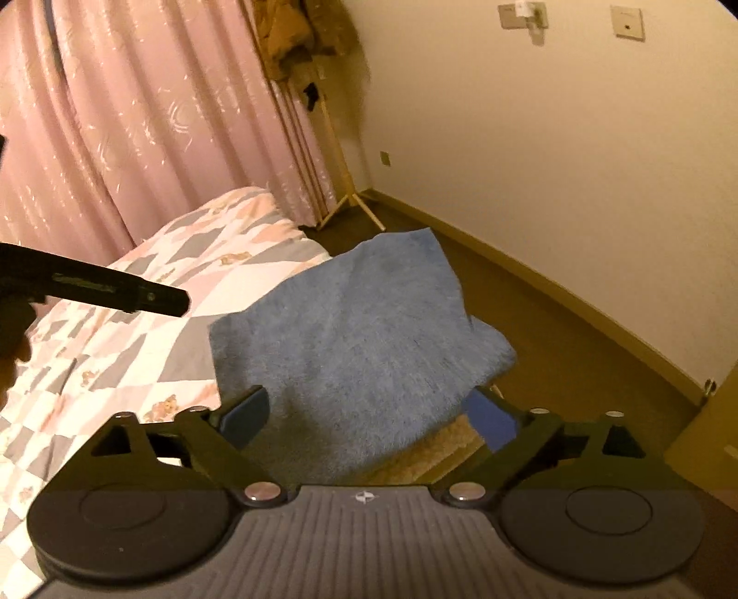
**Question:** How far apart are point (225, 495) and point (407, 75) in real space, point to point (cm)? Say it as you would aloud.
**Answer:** one hundred fifty-nine centimetres

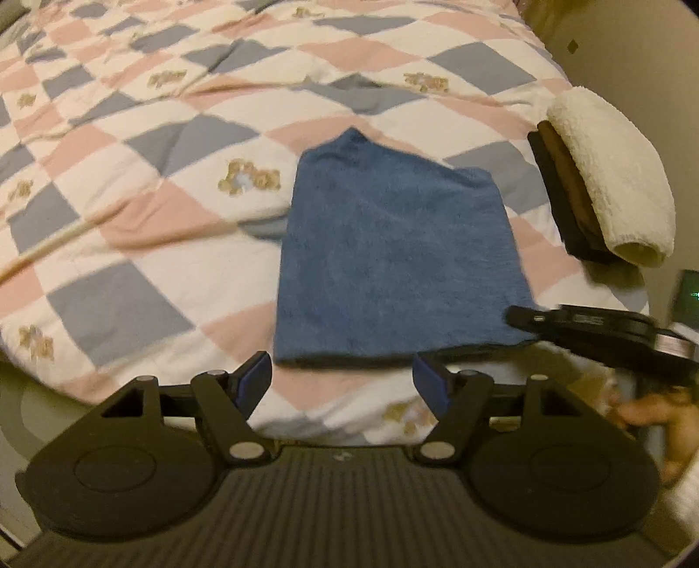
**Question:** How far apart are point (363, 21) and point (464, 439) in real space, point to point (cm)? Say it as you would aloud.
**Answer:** seventy-five centimetres

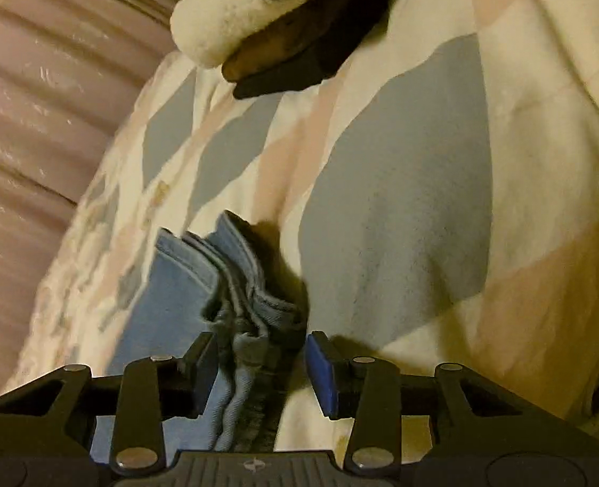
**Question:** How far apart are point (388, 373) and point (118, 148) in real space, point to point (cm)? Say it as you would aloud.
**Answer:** one hundred twenty-one centimetres

